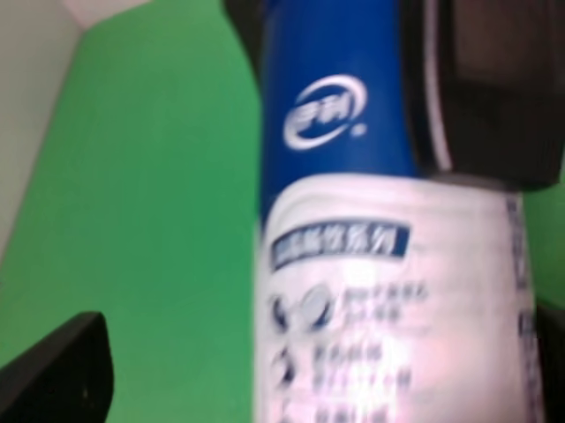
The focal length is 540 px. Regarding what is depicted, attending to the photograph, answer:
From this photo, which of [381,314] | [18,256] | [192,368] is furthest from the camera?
[18,256]

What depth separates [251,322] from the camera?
343 millimetres

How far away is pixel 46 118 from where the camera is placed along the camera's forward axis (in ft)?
1.81

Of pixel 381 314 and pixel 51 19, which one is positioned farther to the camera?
pixel 51 19

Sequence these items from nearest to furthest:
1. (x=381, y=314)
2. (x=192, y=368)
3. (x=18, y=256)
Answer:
(x=381, y=314) < (x=192, y=368) < (x=18, y=256)

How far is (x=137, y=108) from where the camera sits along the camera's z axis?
500 millimetres

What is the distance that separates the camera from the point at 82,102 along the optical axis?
54.1cm

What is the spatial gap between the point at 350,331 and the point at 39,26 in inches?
22.44

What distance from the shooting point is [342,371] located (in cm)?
8.3

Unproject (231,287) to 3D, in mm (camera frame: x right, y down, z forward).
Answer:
(-33, 53, 360)

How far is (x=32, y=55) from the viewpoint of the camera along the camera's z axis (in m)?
0.54

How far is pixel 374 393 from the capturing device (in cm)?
8.1

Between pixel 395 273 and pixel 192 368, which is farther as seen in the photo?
pixel 192 368

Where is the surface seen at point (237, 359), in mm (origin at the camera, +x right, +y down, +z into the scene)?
(-28, 94, 336)

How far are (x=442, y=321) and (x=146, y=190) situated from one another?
38.1cm

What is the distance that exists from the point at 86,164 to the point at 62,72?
0.15m

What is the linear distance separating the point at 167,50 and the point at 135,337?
29.4cm

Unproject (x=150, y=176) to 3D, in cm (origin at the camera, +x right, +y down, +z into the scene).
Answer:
(-10.9, -2.7, 44.7)

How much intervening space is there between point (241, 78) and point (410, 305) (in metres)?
0.41

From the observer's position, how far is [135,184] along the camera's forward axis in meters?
0.45

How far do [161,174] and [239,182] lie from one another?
78 millimetres

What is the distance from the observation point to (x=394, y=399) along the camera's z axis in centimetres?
8.1
